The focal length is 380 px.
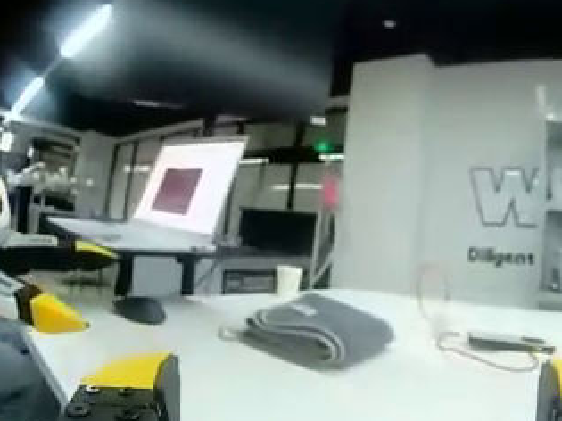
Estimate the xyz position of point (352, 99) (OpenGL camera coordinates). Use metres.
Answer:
(0.616, 0.986, -3.198)

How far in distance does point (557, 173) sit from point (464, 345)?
77.57 inches

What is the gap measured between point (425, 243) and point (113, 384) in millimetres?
3013

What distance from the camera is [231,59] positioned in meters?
0.78

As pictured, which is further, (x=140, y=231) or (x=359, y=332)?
(x=140, y=231)

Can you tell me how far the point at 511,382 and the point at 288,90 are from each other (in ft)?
2.28

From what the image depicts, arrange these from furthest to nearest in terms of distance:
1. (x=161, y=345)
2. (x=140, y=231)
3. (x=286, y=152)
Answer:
(x=286, y=152)
(x=140, y=231)
(x=161, y=345)

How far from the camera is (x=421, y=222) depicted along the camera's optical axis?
2.86m

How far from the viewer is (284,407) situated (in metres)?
0.35

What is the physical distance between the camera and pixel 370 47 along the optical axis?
3080mm

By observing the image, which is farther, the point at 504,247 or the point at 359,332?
the point at 504,247

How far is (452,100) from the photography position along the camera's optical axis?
281.8cm

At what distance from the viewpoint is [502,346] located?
1.822 ft

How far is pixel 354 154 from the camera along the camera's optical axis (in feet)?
10.22

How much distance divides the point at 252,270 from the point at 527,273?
202.4 cm

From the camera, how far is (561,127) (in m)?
1.90

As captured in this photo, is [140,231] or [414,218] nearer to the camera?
[140,231]

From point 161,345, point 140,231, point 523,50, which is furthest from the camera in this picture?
point 523,50

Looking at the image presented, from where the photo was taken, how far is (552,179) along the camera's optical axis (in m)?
1.93

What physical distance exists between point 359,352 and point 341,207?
2660 millimetres

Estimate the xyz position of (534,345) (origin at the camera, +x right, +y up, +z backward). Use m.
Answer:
(0.435, -0.251, -0.530)

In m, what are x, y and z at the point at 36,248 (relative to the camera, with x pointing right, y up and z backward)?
(-0.252, -0.042, -0.326)

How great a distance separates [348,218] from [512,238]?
1332mm
